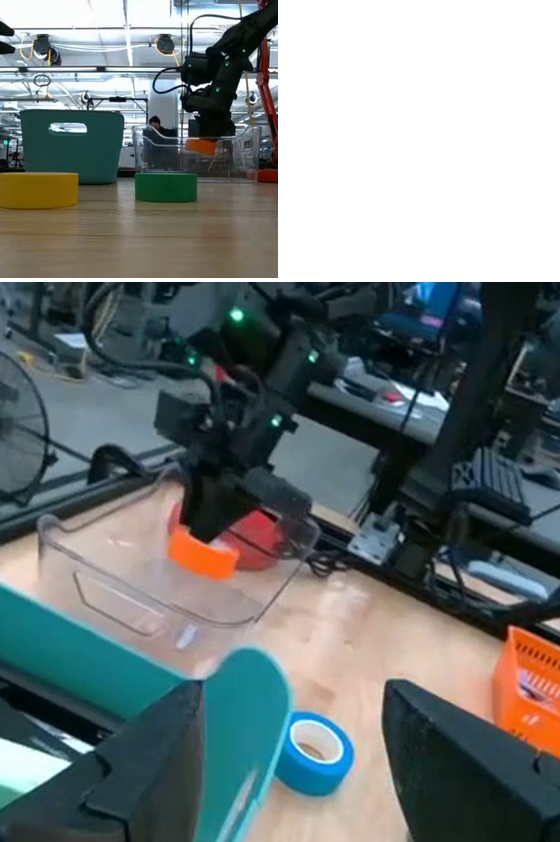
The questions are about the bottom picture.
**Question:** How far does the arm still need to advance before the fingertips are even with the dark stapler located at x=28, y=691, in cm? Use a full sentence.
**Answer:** Along the tool axis, the dark stapler located at x=28, y=691 sits beyond the tool tip by 21.7 centimetres.

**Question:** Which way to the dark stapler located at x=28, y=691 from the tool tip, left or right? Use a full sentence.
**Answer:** To line up with the dark stapler located at x=28, y=691, the gripper must shift left.

